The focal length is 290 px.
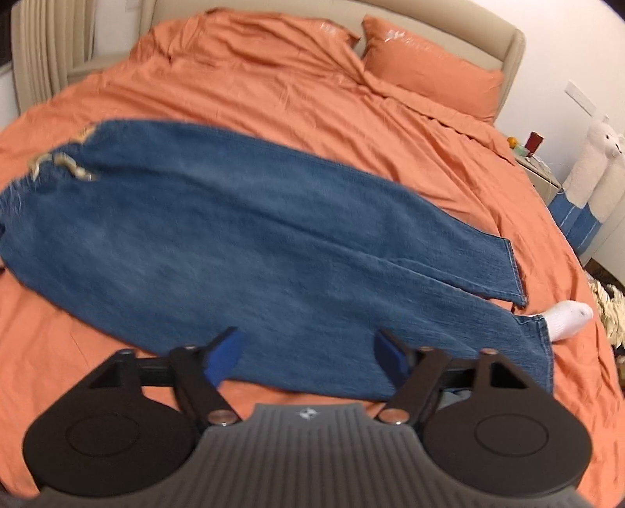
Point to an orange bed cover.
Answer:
[273, 94]

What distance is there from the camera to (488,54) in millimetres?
996

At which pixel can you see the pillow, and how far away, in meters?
[434, 84], 0.952 meters

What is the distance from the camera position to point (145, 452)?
0.135ft

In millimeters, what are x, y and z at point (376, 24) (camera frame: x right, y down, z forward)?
(306, -1056, 939)

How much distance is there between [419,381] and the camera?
7.1 cm

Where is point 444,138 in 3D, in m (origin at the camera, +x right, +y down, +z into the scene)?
(0.400, -0.364, 0.731)

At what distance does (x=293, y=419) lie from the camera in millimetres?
56

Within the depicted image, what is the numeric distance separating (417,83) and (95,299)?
4.073 feet

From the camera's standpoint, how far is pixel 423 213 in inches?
19.34

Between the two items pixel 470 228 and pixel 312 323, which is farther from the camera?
pixel 470 228

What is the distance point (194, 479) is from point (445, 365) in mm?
74

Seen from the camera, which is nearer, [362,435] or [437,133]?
[362,435]

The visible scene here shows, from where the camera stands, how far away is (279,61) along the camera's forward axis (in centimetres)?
85.5

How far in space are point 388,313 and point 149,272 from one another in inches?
11.48

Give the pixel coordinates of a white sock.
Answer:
[568, 318]

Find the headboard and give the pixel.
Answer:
(507,43)

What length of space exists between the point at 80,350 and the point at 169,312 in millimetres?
118

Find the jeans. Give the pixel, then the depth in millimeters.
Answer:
[241, 241], 369 millimeters

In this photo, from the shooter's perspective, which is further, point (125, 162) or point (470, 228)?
point (470, 228)

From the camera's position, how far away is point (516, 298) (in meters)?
0.406

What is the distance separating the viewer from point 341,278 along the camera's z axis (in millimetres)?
359
